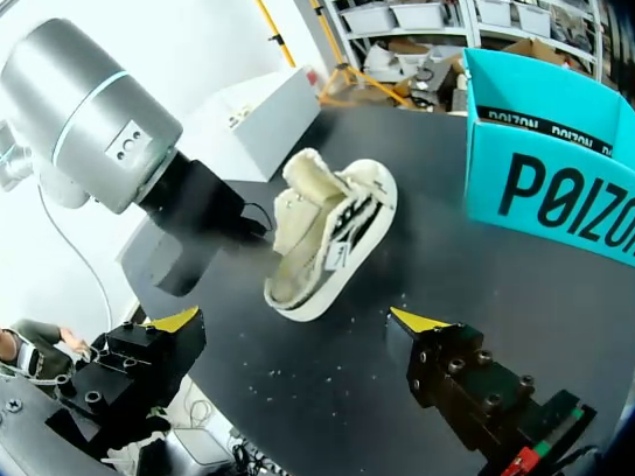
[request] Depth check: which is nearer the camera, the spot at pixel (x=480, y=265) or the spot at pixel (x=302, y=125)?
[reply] the spot at pixel (x=480, y=265)
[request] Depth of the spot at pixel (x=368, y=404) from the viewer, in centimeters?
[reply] 22.3 cm
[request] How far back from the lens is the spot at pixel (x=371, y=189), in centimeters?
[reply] 30.7 cm
